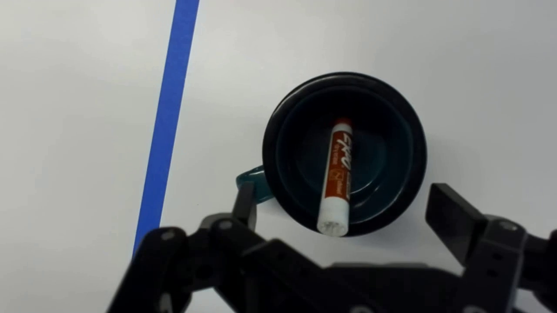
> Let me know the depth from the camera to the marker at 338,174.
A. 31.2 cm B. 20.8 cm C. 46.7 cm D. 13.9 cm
B. 20.8 cm
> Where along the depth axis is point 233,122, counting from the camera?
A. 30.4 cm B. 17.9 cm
A. 30.4 cm
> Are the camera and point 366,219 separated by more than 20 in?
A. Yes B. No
B. No
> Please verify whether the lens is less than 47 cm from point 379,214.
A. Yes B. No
A. Yes
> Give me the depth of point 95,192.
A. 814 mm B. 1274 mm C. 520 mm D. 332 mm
D. 332 mm
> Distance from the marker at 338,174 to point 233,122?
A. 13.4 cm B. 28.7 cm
A. 13.4 cm
